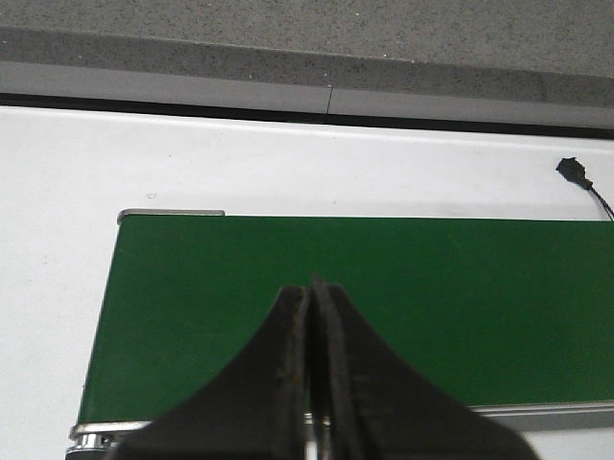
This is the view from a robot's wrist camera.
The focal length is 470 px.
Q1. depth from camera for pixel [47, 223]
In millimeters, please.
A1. 423

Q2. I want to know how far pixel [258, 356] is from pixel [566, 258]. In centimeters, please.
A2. 37.5

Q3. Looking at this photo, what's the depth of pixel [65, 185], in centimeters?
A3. 45.2

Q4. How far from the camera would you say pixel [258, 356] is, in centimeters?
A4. 7.5

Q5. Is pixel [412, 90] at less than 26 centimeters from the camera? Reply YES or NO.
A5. NO.

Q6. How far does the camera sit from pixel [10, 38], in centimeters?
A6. 44.8

